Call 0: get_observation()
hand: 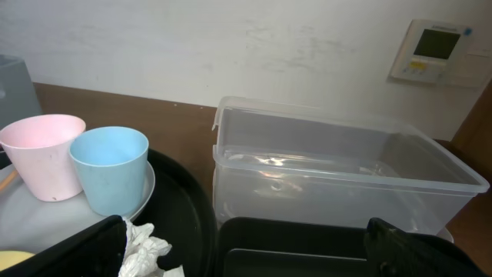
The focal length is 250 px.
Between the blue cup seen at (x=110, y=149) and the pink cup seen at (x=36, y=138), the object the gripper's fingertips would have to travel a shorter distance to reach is the blue cup.
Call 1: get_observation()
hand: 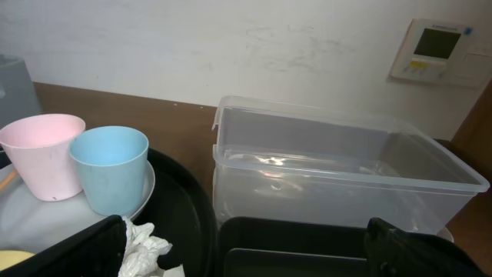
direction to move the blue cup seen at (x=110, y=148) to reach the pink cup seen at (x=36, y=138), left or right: left
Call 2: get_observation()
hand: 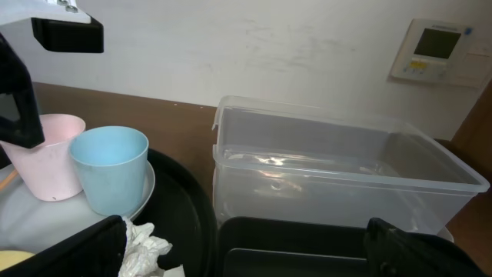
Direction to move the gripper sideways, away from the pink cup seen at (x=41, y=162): right.
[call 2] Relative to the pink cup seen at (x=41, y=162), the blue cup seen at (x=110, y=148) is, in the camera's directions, 1.9 inches right, 0.5 inches up and 1.7 inches forward.
